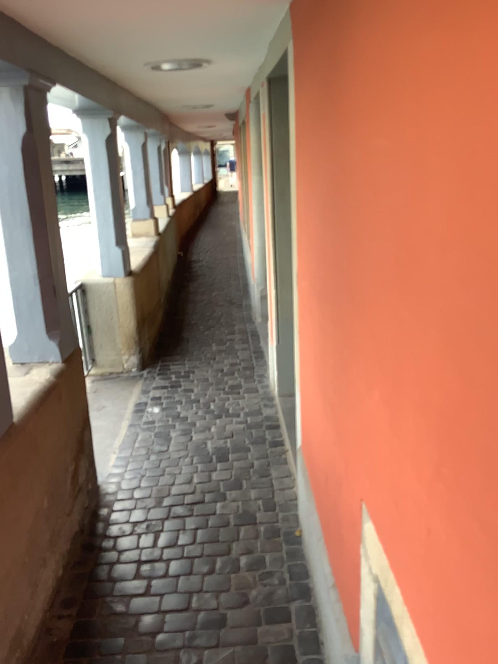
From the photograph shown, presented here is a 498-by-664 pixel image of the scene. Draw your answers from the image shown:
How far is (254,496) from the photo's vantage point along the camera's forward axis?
275cm

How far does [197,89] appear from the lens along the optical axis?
3.71 m

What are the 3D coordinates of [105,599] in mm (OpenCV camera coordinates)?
(-534, 994, 2132)

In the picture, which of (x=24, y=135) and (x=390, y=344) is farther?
(x=24, y=135)

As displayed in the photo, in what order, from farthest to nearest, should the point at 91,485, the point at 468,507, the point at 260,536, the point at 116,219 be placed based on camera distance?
the point at 116,219 > the point at 91,485 > the point at 260,536 > the point at 468,507

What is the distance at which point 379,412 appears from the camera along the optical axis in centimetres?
107

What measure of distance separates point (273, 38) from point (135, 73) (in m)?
0.95

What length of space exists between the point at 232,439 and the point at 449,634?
2592 millimetres

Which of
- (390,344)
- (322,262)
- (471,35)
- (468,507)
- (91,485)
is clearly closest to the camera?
(471,35)

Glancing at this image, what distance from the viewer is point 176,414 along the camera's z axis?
3.69 meters

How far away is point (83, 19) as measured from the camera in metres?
1.83

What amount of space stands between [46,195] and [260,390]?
2.13 metres

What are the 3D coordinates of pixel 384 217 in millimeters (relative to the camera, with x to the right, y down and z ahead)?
(228, -193, 955)

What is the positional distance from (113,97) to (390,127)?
287 cm

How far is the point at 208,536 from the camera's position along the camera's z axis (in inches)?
96.8

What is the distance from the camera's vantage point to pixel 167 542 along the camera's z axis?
2436 mm

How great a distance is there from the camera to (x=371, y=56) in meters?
0.98

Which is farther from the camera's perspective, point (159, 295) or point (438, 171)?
point (159, 295)

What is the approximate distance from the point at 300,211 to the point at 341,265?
27.9 inches

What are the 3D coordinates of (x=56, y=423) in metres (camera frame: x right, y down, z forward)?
(-0.78, 0.37, 2.32)

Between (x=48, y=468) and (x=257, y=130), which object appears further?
(x=257, y=130)

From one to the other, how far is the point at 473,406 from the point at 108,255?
3.84 m

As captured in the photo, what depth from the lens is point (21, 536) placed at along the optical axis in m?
1.81
